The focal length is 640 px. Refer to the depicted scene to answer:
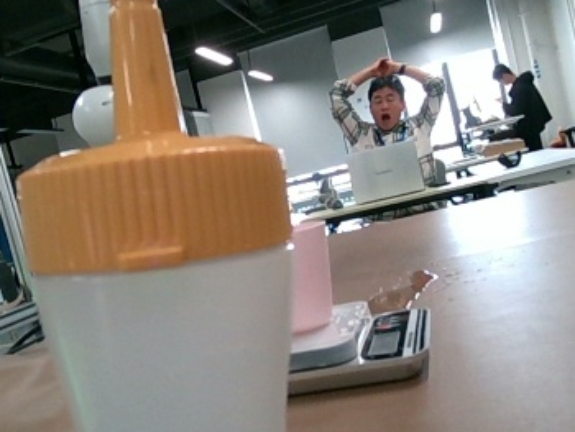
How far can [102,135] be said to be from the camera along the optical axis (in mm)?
1039

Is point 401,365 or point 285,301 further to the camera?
point 401,365

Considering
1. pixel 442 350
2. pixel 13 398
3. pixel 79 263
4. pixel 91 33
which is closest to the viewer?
pixel 79 263

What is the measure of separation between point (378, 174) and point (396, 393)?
2458 mm

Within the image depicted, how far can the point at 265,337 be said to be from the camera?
0.352 feet

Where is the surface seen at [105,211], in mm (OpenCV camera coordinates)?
(-28, -1, 96)

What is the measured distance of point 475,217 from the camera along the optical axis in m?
1.31

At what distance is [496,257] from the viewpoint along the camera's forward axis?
2.802 feet

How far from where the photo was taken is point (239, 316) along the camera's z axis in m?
0.10

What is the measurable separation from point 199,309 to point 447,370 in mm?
396

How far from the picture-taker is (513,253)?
843mm

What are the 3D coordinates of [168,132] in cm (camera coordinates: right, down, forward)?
(-2.1, -1.5, 11.1)

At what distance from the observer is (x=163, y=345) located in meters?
0.10

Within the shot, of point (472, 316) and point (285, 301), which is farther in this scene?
point (472, 316)

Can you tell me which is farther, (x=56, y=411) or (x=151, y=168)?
(x=56, y=411)

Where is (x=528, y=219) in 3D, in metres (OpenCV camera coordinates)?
(0.422, 0.007, 1.138)

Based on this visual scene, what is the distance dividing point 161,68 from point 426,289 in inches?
26.66

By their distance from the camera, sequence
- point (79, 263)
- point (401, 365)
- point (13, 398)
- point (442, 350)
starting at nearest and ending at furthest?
point (79, 263) < point (401, 365) < point (442, 350) < point (13, 398)

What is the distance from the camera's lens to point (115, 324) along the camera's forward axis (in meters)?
0.10

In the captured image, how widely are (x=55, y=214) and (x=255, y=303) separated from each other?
3.5 centimetres

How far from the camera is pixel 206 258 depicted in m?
0.10

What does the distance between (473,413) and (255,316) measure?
313mm

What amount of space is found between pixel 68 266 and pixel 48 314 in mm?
11
